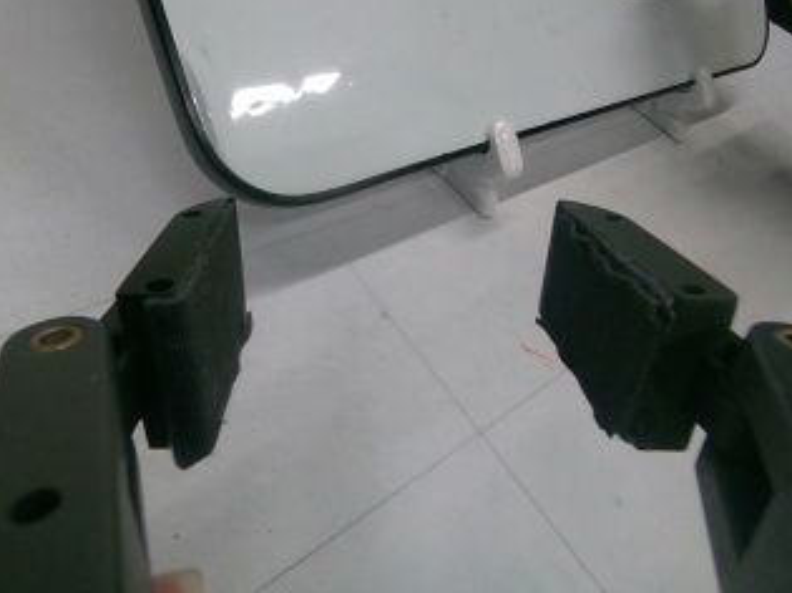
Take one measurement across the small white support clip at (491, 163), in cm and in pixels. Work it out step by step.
Physical size ~ 3.4 cm
Edges: (460, 195), (517, 139)
Size in the image = sqrt((517 - 460)**2 + (195 - 139)**2) = 80 px
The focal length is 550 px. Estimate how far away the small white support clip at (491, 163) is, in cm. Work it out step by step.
Depth = focal length * physical size / size in the image = 550 * 3.4 / 80 = 23.4 cm
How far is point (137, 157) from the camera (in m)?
0.202
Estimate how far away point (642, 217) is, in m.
0.266
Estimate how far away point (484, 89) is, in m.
0.210
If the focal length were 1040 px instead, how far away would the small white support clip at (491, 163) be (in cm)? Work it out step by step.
Depth = focal length * physical size / size in the image = 1040 * 3.4 / 80 = 44.2 cm
